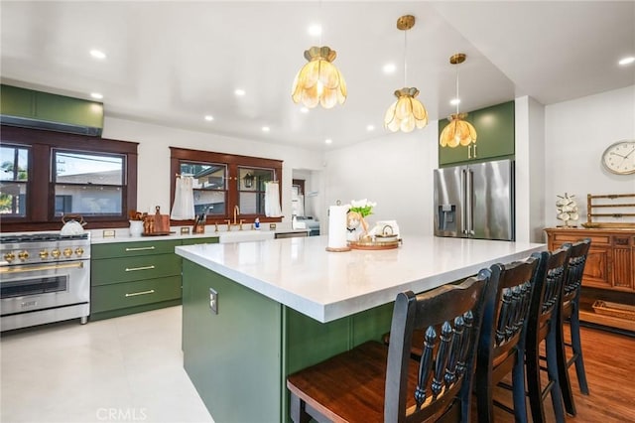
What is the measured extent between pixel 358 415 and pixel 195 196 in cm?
447

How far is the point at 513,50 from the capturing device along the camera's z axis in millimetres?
2301

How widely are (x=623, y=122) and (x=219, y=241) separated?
4.95 m

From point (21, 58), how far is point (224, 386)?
121 inches

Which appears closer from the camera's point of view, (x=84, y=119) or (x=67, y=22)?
(x=67, y=22)

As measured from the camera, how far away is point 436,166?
4.38 metres

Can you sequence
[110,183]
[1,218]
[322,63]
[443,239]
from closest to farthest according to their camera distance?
[322,63], [443,239], [1,218], [110,183]

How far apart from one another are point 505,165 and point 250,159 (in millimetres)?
3857

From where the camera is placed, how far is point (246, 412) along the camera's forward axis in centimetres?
133

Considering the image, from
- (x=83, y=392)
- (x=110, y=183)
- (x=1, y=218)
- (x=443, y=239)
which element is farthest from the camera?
(x=110, y=183)

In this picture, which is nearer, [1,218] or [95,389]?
[95,389]

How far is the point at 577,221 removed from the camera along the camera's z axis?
11.1ft

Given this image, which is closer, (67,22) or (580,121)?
(67,22)

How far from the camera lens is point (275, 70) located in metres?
2.75

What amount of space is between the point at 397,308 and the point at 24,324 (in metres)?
3.88

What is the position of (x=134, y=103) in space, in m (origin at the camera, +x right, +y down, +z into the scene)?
(-2.17, -1.28, 3.48)

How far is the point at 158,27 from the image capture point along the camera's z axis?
82.2 inches

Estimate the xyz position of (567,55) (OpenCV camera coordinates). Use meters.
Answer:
(2.04, -1.28, 2.40)

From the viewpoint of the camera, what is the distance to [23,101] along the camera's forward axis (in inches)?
117

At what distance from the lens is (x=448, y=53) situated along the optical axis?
243cm

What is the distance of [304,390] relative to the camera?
1.00m

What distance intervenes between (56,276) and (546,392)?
417 centimetres

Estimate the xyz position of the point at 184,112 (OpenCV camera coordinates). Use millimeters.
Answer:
(-1738, -1286, 3826)
